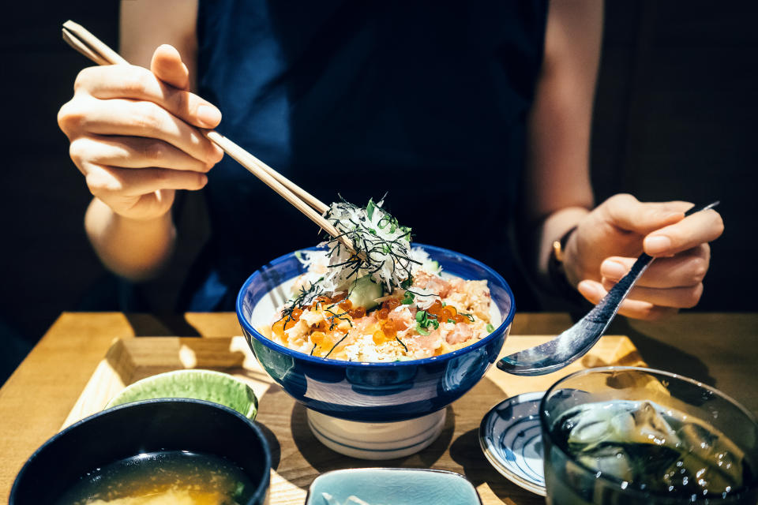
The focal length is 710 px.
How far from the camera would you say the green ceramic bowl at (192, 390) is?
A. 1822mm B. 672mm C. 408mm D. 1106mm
C

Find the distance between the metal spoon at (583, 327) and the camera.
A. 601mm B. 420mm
B

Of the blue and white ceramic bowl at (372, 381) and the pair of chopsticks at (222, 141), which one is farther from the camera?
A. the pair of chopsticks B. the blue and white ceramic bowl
A

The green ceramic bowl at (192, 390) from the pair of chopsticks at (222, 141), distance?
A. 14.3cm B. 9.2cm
A

